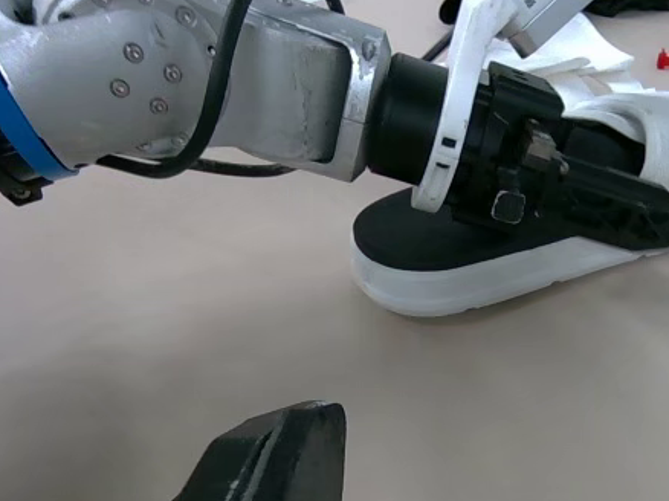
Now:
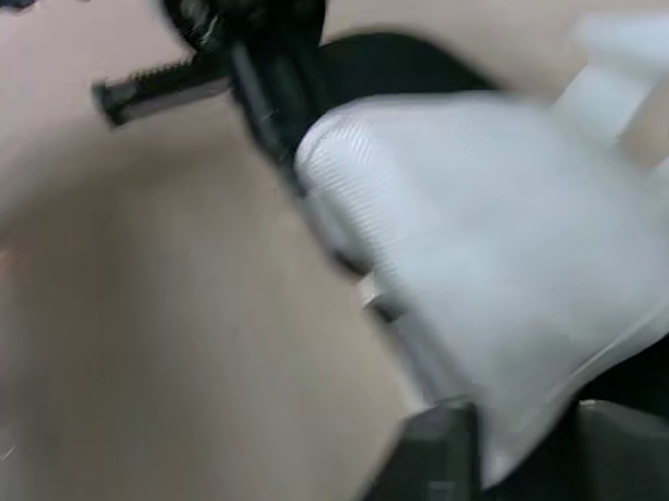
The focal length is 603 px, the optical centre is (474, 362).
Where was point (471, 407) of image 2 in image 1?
on the gripper
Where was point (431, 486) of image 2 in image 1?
on the gripper
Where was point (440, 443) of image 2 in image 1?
on the gripper
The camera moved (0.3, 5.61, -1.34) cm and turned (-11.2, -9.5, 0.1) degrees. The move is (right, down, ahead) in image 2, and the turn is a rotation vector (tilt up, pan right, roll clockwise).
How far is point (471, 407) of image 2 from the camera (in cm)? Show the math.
In image 1: it moves with the camera, so can't triangulate
Estimated depth: about 8.8 cm
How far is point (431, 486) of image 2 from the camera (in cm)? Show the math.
In image 1: it moves with the camera, so can't triangulate
Estimated depth: about 6.9 cm
